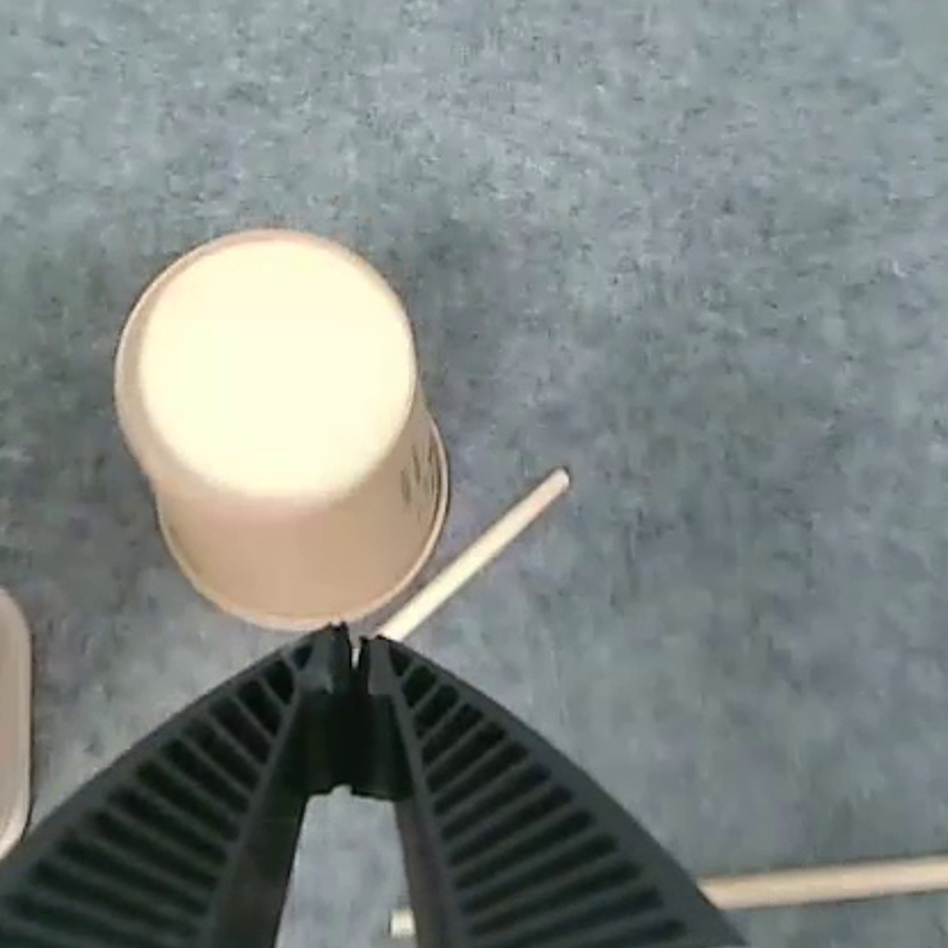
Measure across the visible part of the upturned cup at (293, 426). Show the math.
True size ≈ 5.2 cm
Edge pixels: (142, 467), (420, 393)
Size in pixels = √((420 - 142)² + (467 - 393)²) = 288 px
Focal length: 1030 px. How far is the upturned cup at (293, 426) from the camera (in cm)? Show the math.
Distance from the camera = focal length × true size / size in pixels = 1030 × 5.2 / 288 = 18.6 cm
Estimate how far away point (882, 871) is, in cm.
25.0
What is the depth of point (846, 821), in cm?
25.3
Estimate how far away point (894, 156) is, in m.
0.295
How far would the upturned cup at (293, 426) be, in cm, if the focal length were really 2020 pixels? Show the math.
Distance from the camera = focal length × true size / size in pixels = 2020 × 5.2 / 288 = 36.5 cm
